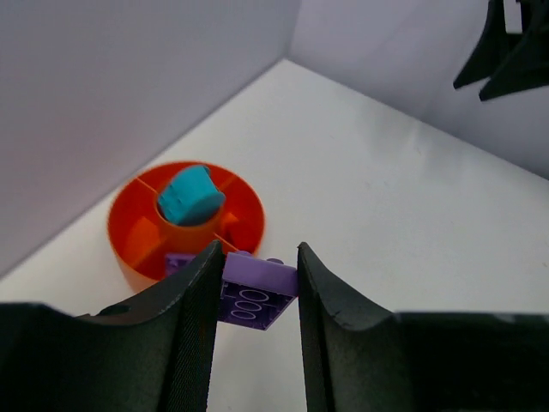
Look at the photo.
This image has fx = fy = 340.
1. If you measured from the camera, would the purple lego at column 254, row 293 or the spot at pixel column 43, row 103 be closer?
The purple lego at column 254, row 293.
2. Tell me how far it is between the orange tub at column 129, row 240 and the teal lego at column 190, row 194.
12.6 centimetres.
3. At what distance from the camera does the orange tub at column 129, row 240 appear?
36.2 centimetres.
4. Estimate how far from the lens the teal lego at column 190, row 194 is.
28.3 centimetres.
